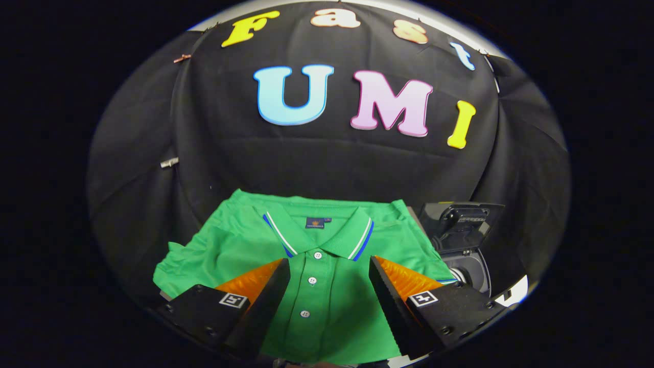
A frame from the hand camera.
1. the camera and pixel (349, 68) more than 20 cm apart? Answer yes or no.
Yes.
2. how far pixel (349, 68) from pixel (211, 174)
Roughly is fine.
About 90 cm.
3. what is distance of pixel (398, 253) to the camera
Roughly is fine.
About 19 cm.
